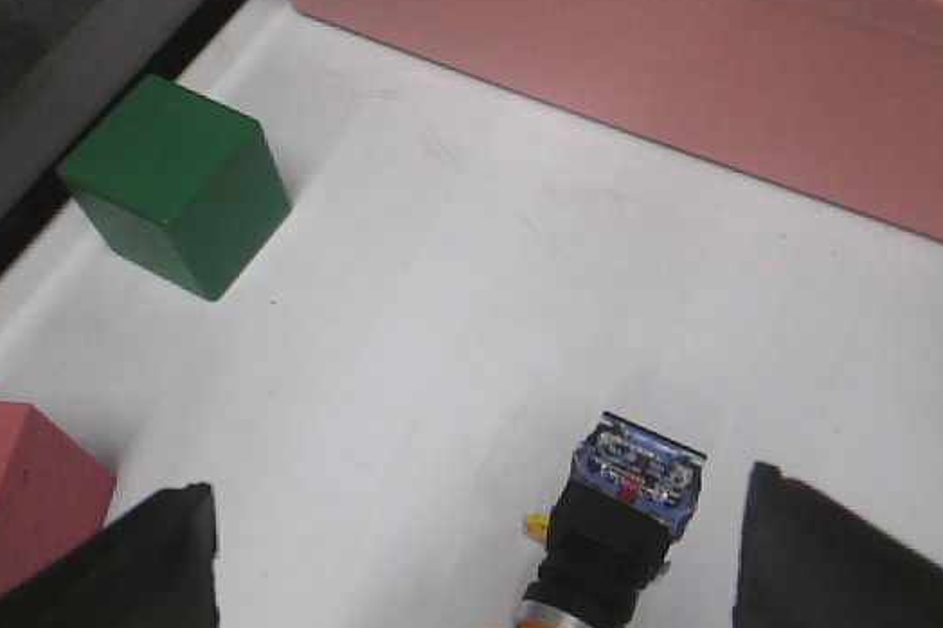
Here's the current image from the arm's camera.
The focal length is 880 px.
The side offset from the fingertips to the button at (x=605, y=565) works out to 37 millimetres to the right.
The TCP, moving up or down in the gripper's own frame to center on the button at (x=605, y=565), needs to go 66 millimetres down.
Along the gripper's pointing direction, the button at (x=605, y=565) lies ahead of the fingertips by 101 millimetres.
